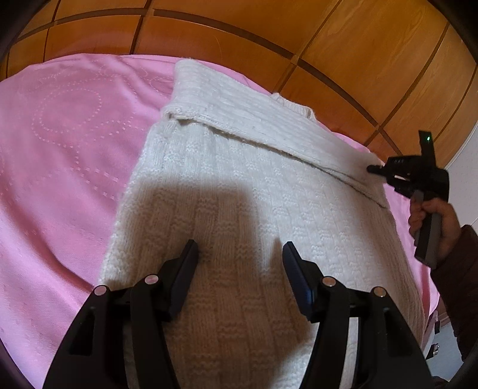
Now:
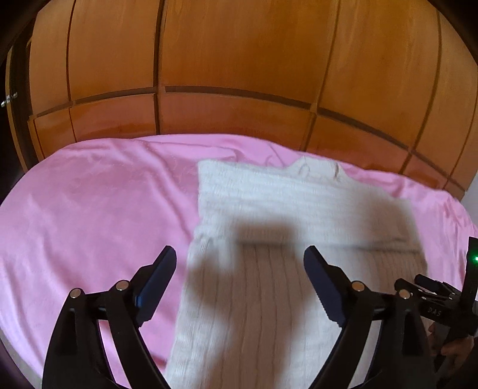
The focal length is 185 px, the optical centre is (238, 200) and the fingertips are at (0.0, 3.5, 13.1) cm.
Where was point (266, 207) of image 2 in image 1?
[244, 106]
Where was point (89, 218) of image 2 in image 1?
[41, 107]
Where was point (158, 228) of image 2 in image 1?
[118, 112]
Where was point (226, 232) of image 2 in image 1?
[200, 112]
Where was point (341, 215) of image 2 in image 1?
[317, 140]
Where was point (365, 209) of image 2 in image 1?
[338, 148]
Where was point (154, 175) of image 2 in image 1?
[122, 76]
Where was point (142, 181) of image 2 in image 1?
[108, 79]
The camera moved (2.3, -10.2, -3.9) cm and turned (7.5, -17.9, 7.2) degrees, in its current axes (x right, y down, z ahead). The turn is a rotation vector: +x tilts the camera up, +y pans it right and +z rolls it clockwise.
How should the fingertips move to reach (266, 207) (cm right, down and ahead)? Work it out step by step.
In image 1: (244, 106)
Lens distortion: too large to triangulate
Depth ≈ 25.2 cm
Right of the camera = (x − centre x) × depth / focal length = (266 − 238) × 25.2 / 185 = 3.8 cm
Down from the camera = (y − centre y) × depth / focal length = (207 − 200) × 25.2 / 185 = 1.0 cm
Offset = (right, down, depth) − fingertips = (3.8, 1.0, 25.2) − (0.0, 3.5, 13.1) = (3.8, -2.5, 12.1) cm
Would closing now pinch that exact spot? no
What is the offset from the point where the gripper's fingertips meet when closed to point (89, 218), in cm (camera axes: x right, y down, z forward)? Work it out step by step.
In image 1: (41, 107)
Lens distortion: too large to triangulate
Depth ≈ 23.1 cm
Right of the camera ≈ -24.7 cm
Down from the camera ≈ 3.1 cm
Offset = (right, down, depth) − fingertips = (-24.7, 3.1, 23.1) − (0.0, 3.5, 13.1) = (-24.7, -0.4, 10.0) cm
Would closing now pinch that exact spot? no
